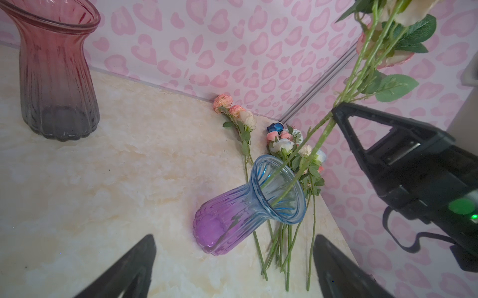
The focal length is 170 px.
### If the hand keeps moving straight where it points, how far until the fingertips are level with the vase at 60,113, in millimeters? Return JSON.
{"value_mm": 218}

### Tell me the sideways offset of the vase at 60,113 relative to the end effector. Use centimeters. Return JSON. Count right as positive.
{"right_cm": -28.5}

